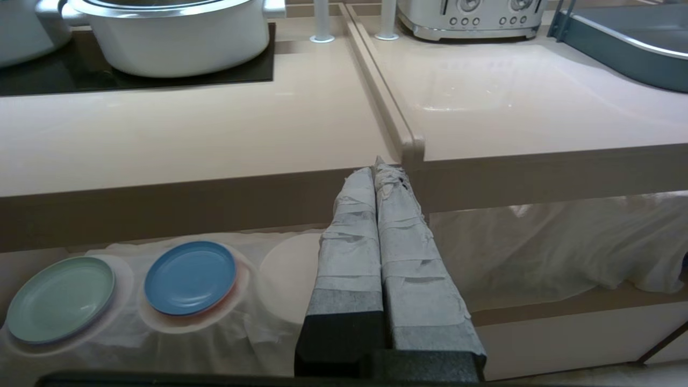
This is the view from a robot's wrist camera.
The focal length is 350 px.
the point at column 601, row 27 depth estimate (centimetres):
65.9
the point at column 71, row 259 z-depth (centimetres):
78.0
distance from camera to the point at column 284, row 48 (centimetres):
72.9
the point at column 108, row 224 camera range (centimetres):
42.2
